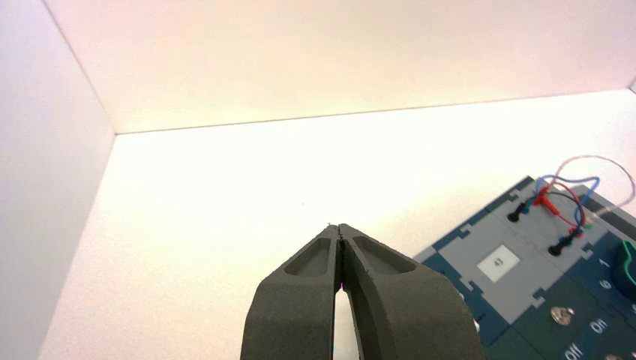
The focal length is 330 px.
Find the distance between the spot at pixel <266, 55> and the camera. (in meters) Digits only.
0.556

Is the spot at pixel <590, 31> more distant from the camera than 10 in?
yes

